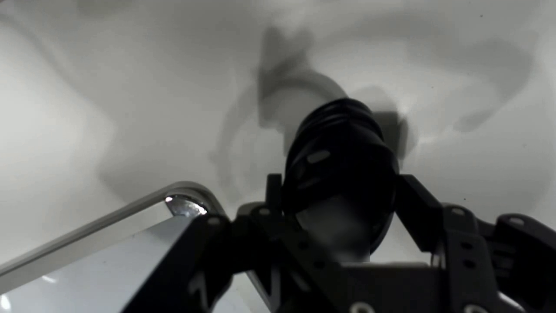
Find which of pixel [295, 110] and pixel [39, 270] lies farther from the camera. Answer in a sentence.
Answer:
Pixel [39, 270] is more distant.
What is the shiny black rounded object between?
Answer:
The gripper's fingers
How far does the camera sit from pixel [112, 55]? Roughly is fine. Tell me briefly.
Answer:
Somewhere near 177 mm.
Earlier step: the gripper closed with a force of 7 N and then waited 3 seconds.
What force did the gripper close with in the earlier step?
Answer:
The gripper closed with a force of 7 N.
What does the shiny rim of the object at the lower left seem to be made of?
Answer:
The rim seems to be made of metal.
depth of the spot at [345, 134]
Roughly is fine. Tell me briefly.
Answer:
Approximately 149 mm.
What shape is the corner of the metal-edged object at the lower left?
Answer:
The corner is rounded.
